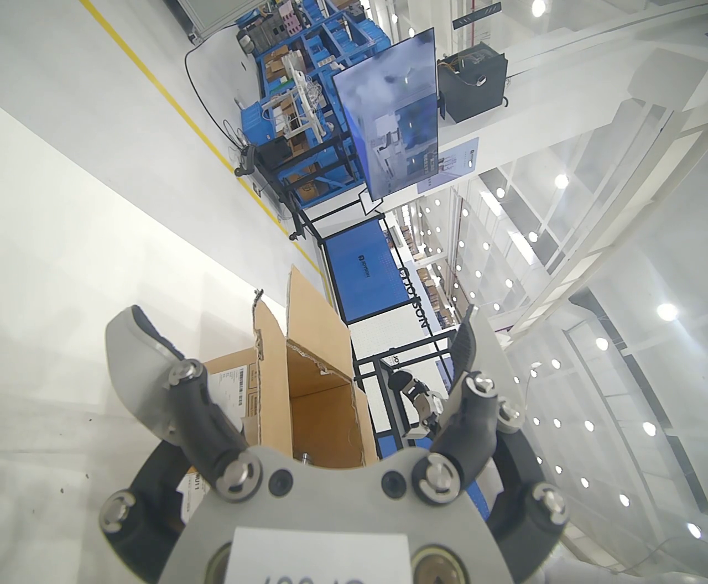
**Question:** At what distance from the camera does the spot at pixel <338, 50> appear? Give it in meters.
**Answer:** 3.387 m or so.

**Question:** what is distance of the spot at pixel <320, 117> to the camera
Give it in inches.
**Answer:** It's about 102.4 in away.

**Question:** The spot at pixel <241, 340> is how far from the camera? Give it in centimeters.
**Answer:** About 51.5 cm.

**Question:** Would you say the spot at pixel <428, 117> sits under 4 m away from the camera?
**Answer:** Yes.

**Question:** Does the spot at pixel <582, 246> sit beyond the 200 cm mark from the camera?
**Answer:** Yes.

